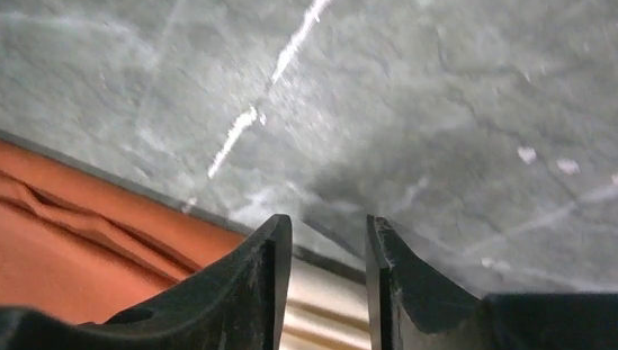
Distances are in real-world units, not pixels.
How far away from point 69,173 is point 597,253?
17.9 cm

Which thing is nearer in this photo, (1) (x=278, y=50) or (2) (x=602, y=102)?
(2) (x=602, y=102)

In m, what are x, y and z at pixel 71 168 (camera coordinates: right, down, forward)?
(-0.088, -0.003, 0.188)

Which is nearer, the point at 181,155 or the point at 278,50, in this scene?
the point at 278,50

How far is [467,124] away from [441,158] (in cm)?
1.2

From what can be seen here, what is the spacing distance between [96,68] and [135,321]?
0.118 m

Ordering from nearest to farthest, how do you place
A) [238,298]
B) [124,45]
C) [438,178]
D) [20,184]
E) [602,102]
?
[238,298]
[602,102]
[438,178]
[124,45]
[20,184]

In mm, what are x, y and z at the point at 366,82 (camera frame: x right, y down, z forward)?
(16, -26, 136)

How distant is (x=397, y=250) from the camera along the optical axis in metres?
0.111

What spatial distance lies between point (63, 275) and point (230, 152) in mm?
90

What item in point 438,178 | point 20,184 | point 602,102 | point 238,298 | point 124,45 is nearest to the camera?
point 238,298

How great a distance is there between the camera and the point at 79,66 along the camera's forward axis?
0.558ft

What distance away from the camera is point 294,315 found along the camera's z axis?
0.168m

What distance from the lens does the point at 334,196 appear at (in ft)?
0.502

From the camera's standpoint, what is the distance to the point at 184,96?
159 mm

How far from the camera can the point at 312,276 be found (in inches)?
6.47

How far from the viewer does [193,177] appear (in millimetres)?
170

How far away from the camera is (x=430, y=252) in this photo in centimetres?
14.8

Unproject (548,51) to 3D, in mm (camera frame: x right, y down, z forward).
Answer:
(60, -31, 116)

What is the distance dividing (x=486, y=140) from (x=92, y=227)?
142 millimetres

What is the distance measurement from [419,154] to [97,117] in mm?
112

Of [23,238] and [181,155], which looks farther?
[23,238]

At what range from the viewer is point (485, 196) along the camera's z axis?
0.135 metres
